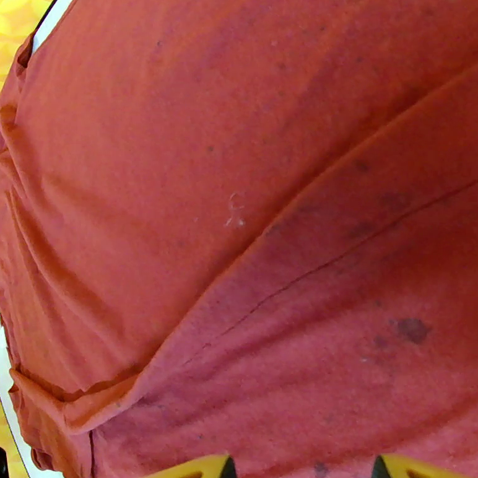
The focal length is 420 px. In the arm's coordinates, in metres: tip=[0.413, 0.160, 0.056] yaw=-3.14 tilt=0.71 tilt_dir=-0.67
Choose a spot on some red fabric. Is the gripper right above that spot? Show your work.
Red fabric: pixel (334, 191)
Spot straight below the gripper: (383, 388)
Offset right in the picture ≈ -0.018 m
Offset up in the picture ≈ 0.066 m
Picture right, in the arm's axes = (cos(yaw), sin(yaw)) = (cos(-3.14), sin(-3.14)) = (-1.000, -0.002)
Picture up, in the arm's axes = (-sin(yaw), cos(yaw)) = (0.002, -1.000)
Move = offset right · picture right + offset up · picture up = -0.018 · (-1.000, -0.002) + 0.066 · (0.002, -1.000) = (0.018, -0.066) m
Target = tip + move = (0.413, 0.160) + (0.018, -0.066) = (0.431, 0.094) m
Length of the move = √(0.018² + (-0.066)²) = 0.068 m
Lined up (within 0.02 m)? 0.068 ≥ 0.02, so no
